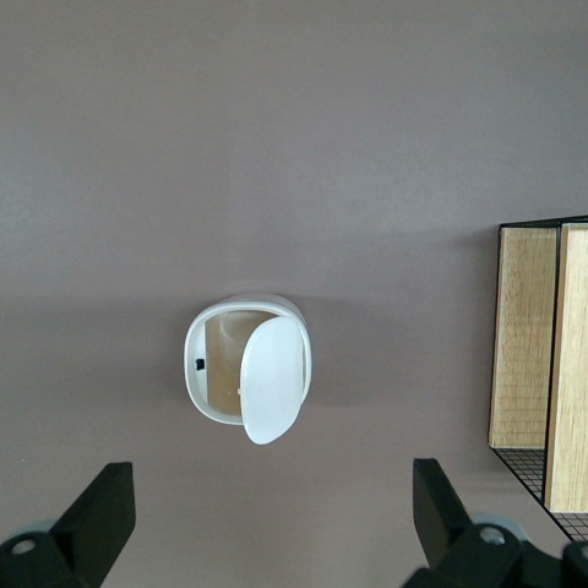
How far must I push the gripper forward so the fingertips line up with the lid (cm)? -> 33.0 centimeters
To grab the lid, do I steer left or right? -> left
